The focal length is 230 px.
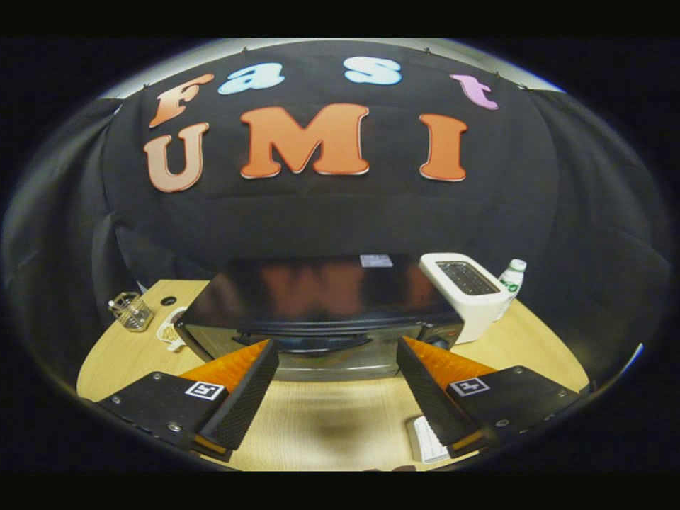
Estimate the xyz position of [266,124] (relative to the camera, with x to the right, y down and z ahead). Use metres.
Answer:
(-0.216, -0.452, 0.565)

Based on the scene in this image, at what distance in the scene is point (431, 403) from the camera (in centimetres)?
7.9

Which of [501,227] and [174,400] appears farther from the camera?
[501,227]

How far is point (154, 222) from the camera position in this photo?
0.703 m

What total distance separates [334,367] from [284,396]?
116 mm

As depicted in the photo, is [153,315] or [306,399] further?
[153,315]

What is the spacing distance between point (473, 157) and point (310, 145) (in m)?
0.527

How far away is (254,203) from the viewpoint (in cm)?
68.9

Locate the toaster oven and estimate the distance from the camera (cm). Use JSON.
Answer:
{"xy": [319, 312], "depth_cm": 27.1}

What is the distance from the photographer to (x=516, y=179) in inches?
24.96

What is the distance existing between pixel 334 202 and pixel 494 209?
579 millimetres

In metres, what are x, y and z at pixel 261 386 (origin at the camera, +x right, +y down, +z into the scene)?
(-0.044, 0.084, 0.104)

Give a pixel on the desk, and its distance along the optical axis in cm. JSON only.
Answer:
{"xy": [330, 425], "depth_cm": 25.9}

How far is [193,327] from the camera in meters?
0.236

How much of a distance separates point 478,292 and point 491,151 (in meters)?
0.612

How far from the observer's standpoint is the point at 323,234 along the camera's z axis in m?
0.743

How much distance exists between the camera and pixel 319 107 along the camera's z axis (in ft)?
1.797

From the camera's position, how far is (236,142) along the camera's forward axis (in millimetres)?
589

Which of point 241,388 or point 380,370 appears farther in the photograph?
point 380,370

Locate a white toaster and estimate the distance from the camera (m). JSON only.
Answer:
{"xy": [468, 294], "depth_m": 0.353}
